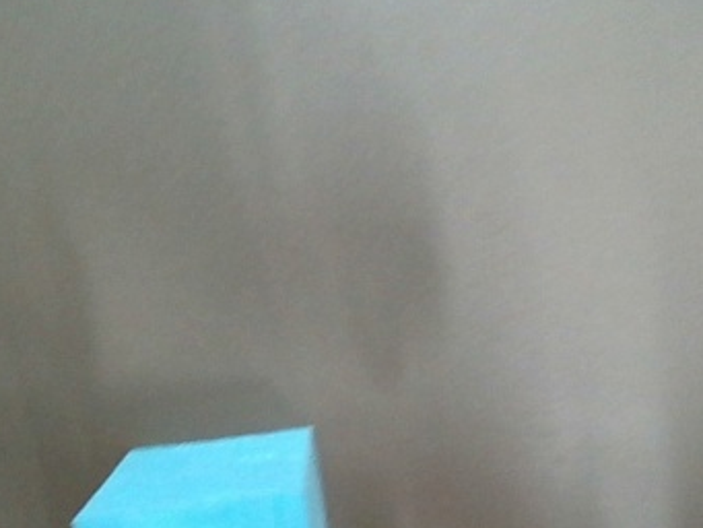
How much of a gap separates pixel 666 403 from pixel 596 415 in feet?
0.077

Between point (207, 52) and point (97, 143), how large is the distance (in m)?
0.042

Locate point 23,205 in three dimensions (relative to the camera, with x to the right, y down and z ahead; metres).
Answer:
(-0.098, -0.017, 0.246)

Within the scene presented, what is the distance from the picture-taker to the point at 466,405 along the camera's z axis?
0.251 metres

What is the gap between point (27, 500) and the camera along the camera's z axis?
9.86 inches

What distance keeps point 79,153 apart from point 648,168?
174 mm

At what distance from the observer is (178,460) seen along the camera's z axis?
0.232 m

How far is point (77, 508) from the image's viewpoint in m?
0.251

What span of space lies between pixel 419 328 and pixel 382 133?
0.200ft

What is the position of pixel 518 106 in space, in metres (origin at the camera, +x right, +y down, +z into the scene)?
(0.051, -0.048, 0.247)

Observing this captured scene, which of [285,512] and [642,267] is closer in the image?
[285,512]

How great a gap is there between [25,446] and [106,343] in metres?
0.042

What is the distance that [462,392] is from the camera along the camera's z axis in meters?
0.251

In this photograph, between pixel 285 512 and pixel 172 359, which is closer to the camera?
pixel 285 512

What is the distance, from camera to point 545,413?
252 millimetres

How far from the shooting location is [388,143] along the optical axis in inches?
9.72

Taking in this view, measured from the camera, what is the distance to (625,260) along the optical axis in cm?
25.0

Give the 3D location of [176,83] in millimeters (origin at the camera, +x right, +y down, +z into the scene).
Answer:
(-52, -53, 245)

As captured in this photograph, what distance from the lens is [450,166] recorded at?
0.248 m

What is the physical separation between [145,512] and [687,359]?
6.81 inches
